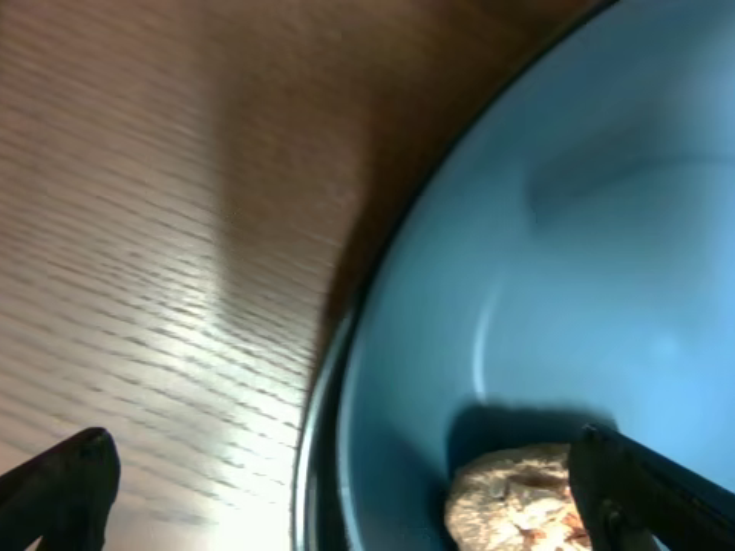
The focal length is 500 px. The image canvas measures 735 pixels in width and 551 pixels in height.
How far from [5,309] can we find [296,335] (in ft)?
0.289

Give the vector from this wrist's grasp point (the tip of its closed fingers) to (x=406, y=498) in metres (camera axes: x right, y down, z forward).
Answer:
(0.016, 0.031, 0.050)

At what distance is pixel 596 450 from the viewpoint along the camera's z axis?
8.8cm

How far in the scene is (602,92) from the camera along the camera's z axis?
5.43 inches

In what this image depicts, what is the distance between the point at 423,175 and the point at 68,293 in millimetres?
111

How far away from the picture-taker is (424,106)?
140 mm

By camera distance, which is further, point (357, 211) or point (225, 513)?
point (225, 513)

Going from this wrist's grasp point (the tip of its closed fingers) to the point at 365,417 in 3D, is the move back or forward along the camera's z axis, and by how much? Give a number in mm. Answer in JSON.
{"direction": "forward", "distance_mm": 41}

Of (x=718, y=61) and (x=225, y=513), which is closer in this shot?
(x=718, y=61)

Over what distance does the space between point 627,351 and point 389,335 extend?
78 millimetres

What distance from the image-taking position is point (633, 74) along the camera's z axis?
0.451 ft

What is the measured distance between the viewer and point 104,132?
0.134 m

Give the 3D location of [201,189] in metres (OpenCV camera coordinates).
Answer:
(-0.048, -0.025, 0.140)

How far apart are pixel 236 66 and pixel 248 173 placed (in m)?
0.029

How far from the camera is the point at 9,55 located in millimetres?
127

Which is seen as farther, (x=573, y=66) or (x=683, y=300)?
(x=683, y=300)

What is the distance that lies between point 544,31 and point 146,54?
10.9cm

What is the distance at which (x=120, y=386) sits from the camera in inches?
6.03

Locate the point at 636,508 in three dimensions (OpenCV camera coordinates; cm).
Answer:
(4.1, 3.6, 7.8)

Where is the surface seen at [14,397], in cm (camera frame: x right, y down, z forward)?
(-11.2, 3.9, 15.1)

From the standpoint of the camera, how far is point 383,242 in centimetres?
14.8

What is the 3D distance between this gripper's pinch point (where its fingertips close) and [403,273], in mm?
60

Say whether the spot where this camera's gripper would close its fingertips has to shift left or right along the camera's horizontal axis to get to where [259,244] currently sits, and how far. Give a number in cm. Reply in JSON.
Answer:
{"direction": "left", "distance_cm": 2.7}

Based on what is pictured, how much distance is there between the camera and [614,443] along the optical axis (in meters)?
0.084

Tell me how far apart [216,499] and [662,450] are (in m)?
0.151
